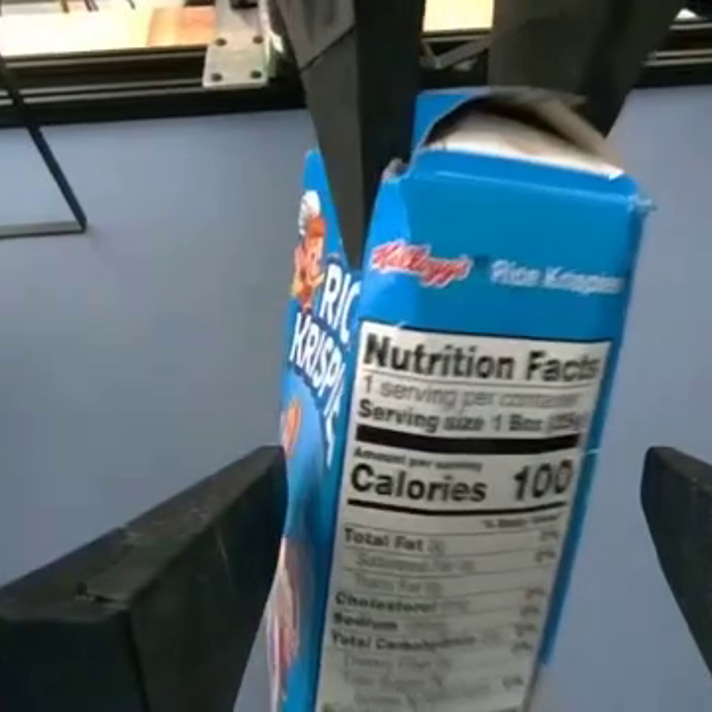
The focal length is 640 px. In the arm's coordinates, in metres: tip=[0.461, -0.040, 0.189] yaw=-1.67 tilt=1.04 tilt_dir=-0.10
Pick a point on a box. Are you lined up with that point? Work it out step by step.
Box: pixel (451, 465)
Spot straight below the gripper: (468, 473)
Error right in the picture ≈ -0.004 m
Error up in the picture ≈ -0.011 m
Picture right, in the arm's axes = (cos(yaw), sin(yaw)) = (cos(-1.67), sin(-1.67)) = (-0.099, -0.995)
Picture up, in the arm's axes = (-sin(yaw), cos(yaw)) = (0.995, -0.099)
Move = error right × picture right + error up × picture up = -0.004 × (-0.099, -0.995) + (-0.011) × (0.995, -0.099) = (-0.011, 0.005) m
Goal = tip + move = (0.461, -0.040) + (-0.011, 0.005) = (0.450, -0.035) m
Length of the move = √((-0.011)² + 0.005²) = 0.012 m
Lined up (within 0.02 m)? 0.012 < 0.02, so yes
